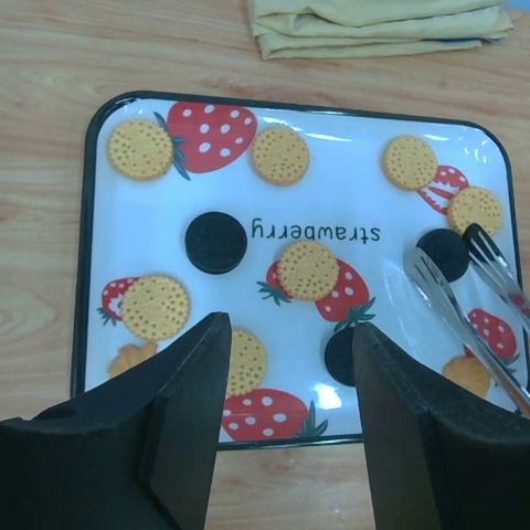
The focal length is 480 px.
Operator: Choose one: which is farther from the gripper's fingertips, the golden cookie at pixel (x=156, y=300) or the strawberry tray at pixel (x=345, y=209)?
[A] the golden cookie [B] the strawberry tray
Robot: [B]
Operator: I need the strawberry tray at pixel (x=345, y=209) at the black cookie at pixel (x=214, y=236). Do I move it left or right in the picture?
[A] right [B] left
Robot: [B]
